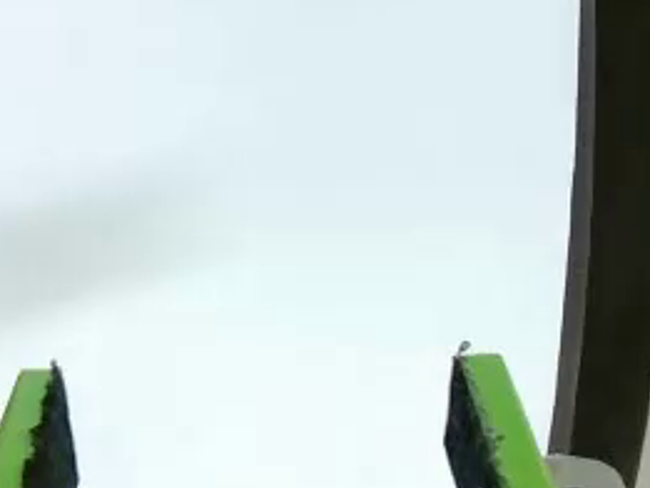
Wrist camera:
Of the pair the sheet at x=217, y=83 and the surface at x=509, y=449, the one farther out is the sheet at x=217, y=83.
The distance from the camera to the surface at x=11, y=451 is 119 mm.
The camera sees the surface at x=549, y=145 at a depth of 295 mm.
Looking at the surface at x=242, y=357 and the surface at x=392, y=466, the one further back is the surface at x=392, y=466.
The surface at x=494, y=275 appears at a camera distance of 297 mm.
